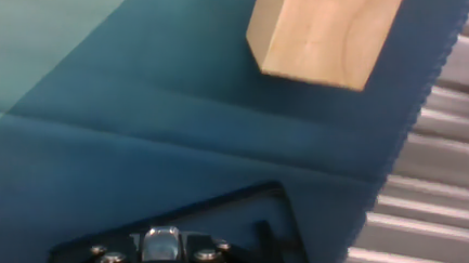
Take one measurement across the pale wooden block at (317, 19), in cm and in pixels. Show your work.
Actual span ≈ 8.2 cm
Edge pixels: (255, 2), (384, 39)
Span in the image = √((384 - 255)² + (39 - 2)²) = 134 px
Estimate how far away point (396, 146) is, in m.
0.372
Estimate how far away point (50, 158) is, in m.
0.377
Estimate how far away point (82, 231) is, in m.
0.408
